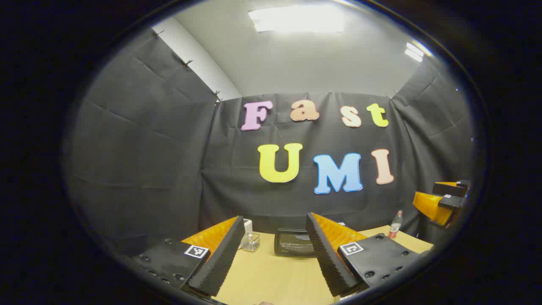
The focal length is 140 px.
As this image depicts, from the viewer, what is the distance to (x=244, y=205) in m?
0.97

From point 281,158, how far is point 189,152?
0.76m

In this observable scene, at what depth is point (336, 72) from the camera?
6.002ft

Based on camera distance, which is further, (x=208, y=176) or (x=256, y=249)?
(x=208, y=176)

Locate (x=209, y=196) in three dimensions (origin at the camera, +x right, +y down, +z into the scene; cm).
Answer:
(-51.7, 39.8, 100.4)

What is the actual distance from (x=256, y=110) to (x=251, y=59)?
1.64 m

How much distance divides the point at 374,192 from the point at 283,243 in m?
0.79

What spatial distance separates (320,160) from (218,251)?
1.00 m

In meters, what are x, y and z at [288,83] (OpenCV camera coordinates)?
(0.365, -1.642, 2.376)

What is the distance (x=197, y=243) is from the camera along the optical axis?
7.6 cm

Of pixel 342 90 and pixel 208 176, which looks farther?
pixel 342 90

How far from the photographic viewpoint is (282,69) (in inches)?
81.14

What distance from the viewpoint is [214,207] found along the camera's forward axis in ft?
3.22

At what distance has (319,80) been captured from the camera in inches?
83.93

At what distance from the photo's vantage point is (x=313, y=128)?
1.09 m

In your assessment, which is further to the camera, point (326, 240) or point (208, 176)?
point (208, 176)

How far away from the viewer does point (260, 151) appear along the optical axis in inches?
43.38

